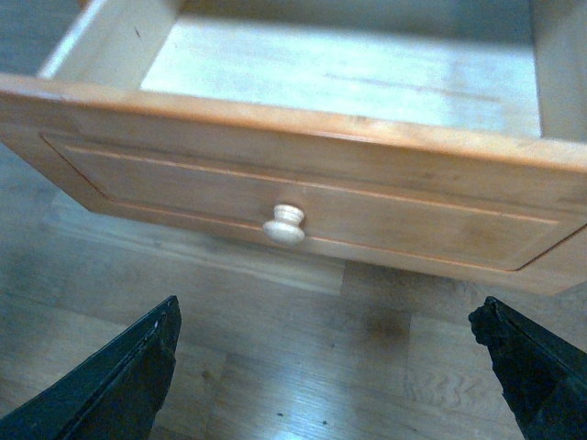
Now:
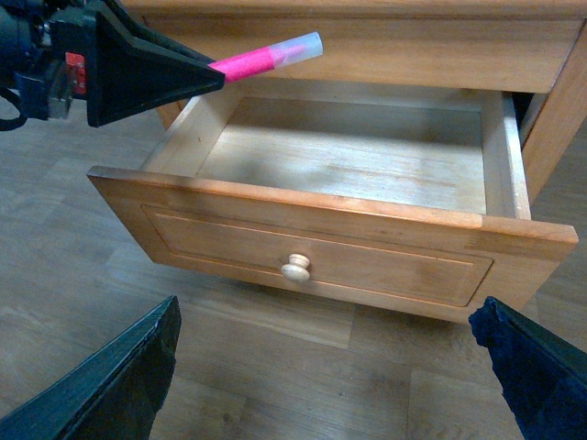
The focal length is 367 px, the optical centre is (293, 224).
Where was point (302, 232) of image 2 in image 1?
[294, 174]
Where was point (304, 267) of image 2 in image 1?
[297, 223]
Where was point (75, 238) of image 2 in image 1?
[12, 173]
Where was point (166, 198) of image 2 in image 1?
[73, 122]
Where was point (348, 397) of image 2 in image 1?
[340, 348]
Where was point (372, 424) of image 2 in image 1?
[368, 377]
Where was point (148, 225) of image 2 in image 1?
[62, 163]
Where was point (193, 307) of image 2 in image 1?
[159, 252]
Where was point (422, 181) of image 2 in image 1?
[452, 93]
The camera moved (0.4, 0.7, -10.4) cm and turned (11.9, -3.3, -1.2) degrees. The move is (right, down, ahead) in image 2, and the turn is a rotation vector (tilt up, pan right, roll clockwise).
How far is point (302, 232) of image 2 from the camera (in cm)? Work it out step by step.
In image 1: (294, 174)
Lens distortion: small
Corrected for the turn = (294, 174) rotated by (-11.9, 3.3, 1.2) degrees = (315, 251)
Parallax in y = 251 − 232 = 19 px
Pixels from centre = 251 − 224 = 27 px
Depth = (focal length × move down − pixels from centre × move ahead) / parallax = (367 × 0.7 − 27 × (-10.4)) / 19 = (256.9 − (-280.8)) / 19 = 537.7 / 19 = 28.3 cm
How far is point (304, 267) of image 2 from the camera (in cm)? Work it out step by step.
In image 1: (297, 223)
Lens distortion: small
Corrected for the turn = (297, 223) rotated by (-11.9, 3.3, 1.2) degrees = (318, 301)
Parallax in y = 301 − 267 = 34 px
Pixels from centre = 301 − 224 = 77 px
Depth = (focal length × move down − pixels from centre × move ahead) / parallax = (367 × 0.7 − 77 × (-10.4)) / 34 = (256.9 − (-800.8)) / 34 = 1057.7 / 34 = 31.1 cm
